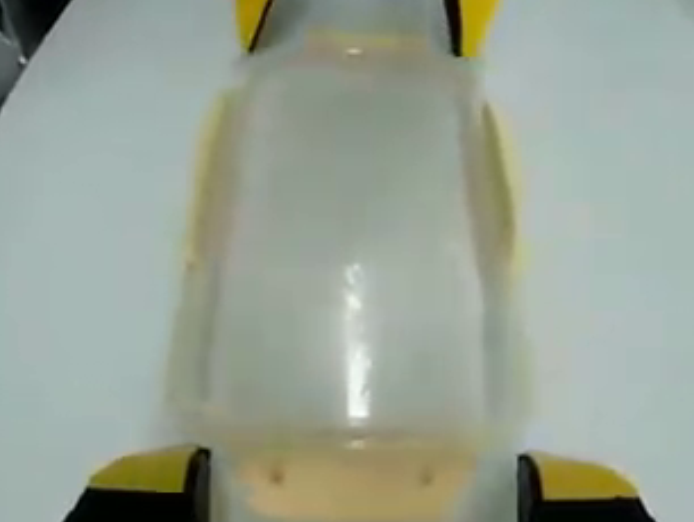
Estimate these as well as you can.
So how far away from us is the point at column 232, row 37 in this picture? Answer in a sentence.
Along the camera's viewing axis, the point at column 232, row 37 is 22.6 cm out.
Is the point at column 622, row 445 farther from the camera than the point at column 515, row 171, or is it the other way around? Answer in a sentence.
Between the point at column 622, row 445 and the point at column 515, row 171, the one lying at greater depth is the point at column 515, row 171.
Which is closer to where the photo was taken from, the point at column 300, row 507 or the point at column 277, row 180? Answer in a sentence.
In the comparison between the point at column 300, row 507 and the point at column 277, row 180, the closer to the camera is the point at column 300, row 507.
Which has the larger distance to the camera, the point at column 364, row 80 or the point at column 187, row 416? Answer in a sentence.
Comparing the point at column 364, row 80 with the point at column 187, row 416, the object at greater depth is the point at column 364, row 80.
